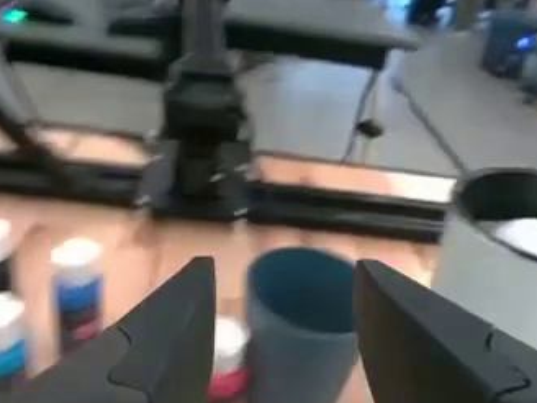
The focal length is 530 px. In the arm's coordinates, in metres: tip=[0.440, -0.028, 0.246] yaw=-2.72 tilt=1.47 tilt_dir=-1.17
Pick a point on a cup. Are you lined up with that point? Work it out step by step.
Cup: pixel (297, 336)
Going straight down, the gripper lands: below the image
Offset right in the image ≈ 0.037 m
Offset up in the image ≈ 0.141 m
Image right, in the arm's axes = (cos(yaw), sin(yaw)) = (cos(-2.72), sin(-2.72)) = (-0.912, -0.409)
Image up, in the arm's axes = (-sin(yaw), cos(yaw)) = (0.409, -0.912)
Move = offset right × image right + offset up × image up = 0.037 × (-0.912, -0.409) + 0.141 × (0.409, -0.912) = (0.024, -0.144) m
Goal = tip + move = (0.440, -0.028) + (0.024, -0.144) = (0.464, -0.172) m
Length of the move = √(0.024² + (-0.144)²) = 0.146 m
Lined up (within 0.02 m)? 0.146 ≥ 0.02, so no
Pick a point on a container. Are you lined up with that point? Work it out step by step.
Container: pixel (518, 300)
Going straight down, the gripper lands: below the image
Offset right in the image ≈ 0.145 m
Offset up in the image ≈ 0.139 m
Image right, in the arm's axes = (cos(yaw), sin(yaw)) = (cos(-2.72), sin(-2.72)) = (-0.912, -0.409)
Image up, in the arm's axes = (-sin(yaw), cos(yaw)) = (0.409, -0.912)
Move = offset right × image right + offset up × image up = 0.145 × (-0.912, -0.409) + 0.139 × (0.409, -0.912) = (-0.075, -0.186) m
Goal = tip + move = (0.440, -0.028) + (-0.075, -0.186) = (0.365, -0.214) m
Length of the move = √((-0.075)² + (-0.186)²) = 0.201 m
Lined up (within 0.02 m)? 0.201 ≥ 0.02, so no
